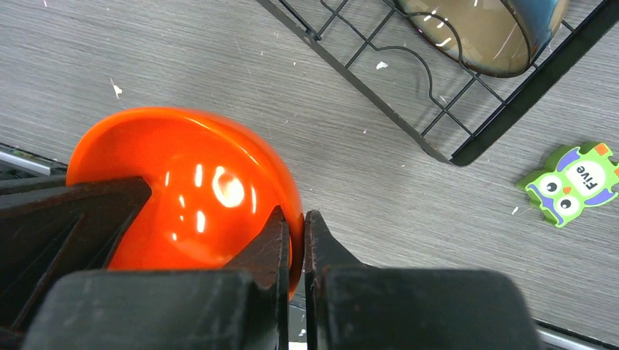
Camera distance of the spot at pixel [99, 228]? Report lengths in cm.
approximately 14.9cm
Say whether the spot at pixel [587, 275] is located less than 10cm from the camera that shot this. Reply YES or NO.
NO
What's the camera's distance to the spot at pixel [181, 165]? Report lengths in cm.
approximately 16.3cm
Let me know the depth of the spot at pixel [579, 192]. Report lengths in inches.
approximately 10.5in
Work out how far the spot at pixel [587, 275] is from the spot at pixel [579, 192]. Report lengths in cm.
approximately 8.9cm
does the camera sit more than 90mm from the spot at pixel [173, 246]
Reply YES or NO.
YES
